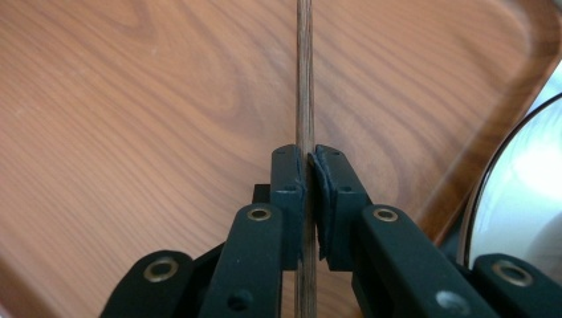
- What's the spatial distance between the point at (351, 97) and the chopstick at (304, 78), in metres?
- ~0.03 metres
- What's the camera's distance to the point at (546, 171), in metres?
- ~0.11 metres
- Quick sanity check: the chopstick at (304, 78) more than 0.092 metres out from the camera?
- yes
